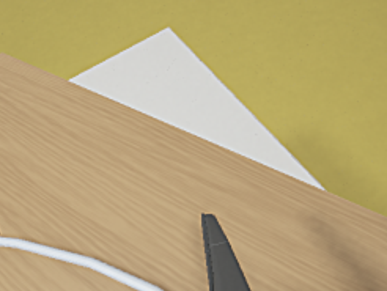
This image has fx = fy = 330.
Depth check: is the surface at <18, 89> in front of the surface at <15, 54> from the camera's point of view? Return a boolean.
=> true
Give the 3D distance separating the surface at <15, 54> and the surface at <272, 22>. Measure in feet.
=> 4.9
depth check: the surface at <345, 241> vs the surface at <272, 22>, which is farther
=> surface at <272, 22>
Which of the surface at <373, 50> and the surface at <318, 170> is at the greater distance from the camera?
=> surface at <373, 50>
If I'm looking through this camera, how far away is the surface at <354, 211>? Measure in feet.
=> 0.7
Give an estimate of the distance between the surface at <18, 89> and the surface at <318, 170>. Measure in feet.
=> 3.7
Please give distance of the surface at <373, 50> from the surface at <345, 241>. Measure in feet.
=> 5.1
